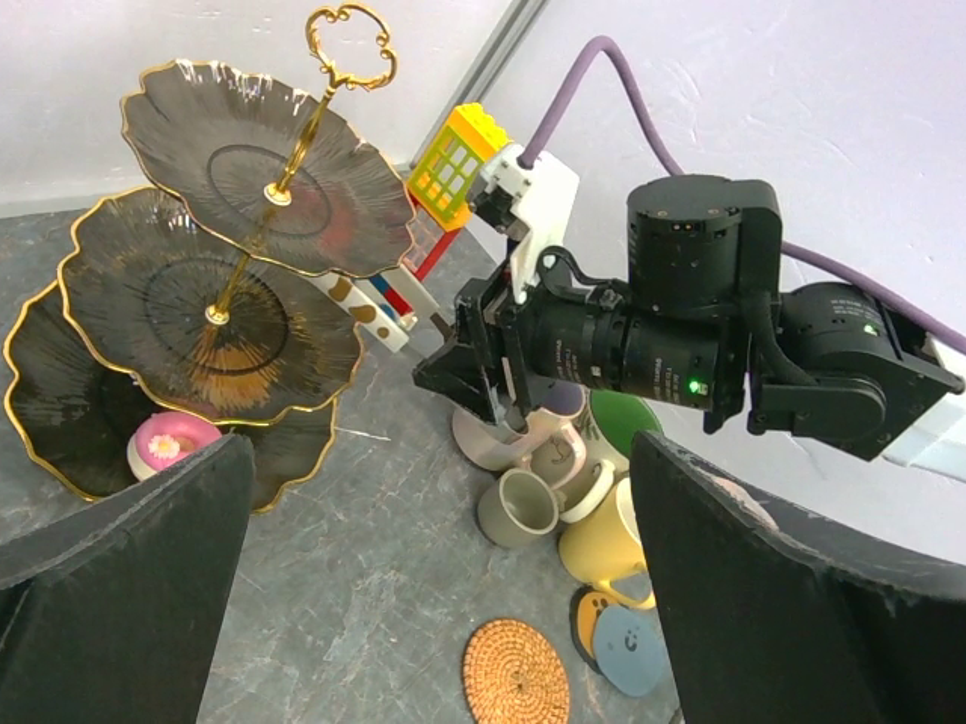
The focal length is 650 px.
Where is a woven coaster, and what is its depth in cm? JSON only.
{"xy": [513, 670], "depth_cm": 55.1}
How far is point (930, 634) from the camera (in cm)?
5.7
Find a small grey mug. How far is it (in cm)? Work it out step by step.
Pixel: (518, 512)
Edges: (480, 525), (551, 490)
Span in the image = sqrt((551 - 480)^2 + (525 - 490)^2) = 79 px
True span ≈ 7.5 cm
Distance from the camera = focal length * true span / span in the image = 650 * 7.5 / 79 = 61.7 cm
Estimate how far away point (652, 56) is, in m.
0.752
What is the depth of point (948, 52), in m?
0.589
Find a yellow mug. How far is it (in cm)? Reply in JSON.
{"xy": [602, 557], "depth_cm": 61.4}
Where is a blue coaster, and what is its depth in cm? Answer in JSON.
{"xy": [630, 649], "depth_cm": 63.2}
